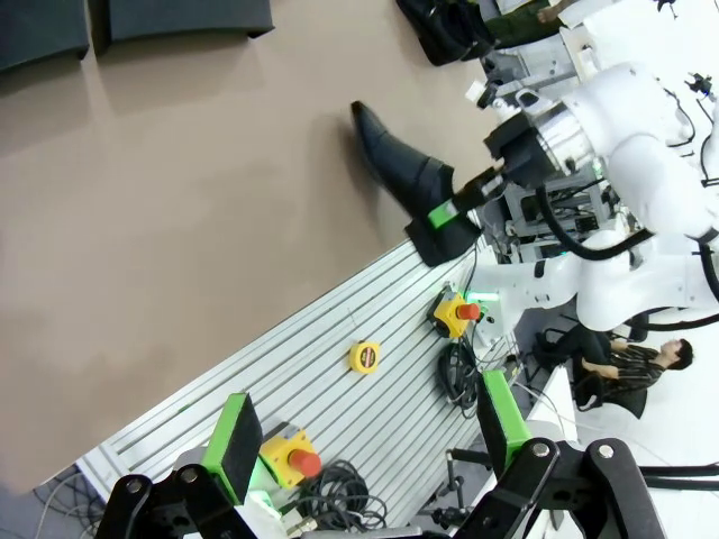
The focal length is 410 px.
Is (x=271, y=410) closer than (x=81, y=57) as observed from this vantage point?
No

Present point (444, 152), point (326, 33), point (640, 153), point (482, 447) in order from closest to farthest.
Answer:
point (640, 153)
point (326, 33)
point (444, 152)
point (482, 447)

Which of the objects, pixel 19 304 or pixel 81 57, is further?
pixel 81 57

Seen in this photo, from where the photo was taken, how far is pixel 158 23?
1.120 ft

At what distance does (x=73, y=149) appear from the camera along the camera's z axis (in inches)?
13.34

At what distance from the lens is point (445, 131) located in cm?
78.7

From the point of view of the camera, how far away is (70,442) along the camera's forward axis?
0.314m

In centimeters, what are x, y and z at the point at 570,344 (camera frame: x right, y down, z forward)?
(155.4, 49.9, 271.2)

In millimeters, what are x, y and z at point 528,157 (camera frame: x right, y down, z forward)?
(201, -141, 444)

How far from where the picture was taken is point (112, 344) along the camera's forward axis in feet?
1.187

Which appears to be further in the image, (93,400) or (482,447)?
(482,447)

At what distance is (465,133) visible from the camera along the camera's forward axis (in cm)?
84.3

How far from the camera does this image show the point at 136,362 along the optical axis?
37.7 cm

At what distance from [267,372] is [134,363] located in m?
0.283

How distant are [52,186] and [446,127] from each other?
712mm

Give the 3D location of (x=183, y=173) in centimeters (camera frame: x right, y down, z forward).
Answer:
(-20.0, -11.7, 42.8)

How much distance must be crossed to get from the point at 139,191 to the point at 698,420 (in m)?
3.439

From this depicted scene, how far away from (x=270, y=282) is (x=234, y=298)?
0.174 ft

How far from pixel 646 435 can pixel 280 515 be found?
3035 millimetres

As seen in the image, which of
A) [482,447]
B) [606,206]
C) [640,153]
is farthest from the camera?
[606,206]

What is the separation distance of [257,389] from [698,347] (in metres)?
3.332

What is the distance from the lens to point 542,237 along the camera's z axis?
2808 millimetres

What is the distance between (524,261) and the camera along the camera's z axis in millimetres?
2947
